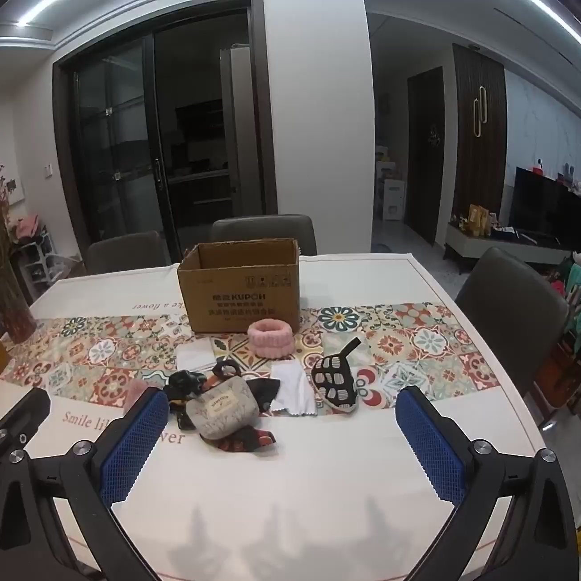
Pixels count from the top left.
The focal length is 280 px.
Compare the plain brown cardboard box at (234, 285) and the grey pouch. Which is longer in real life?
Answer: plain brown cardboard box
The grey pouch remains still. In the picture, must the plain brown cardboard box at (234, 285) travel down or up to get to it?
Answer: down
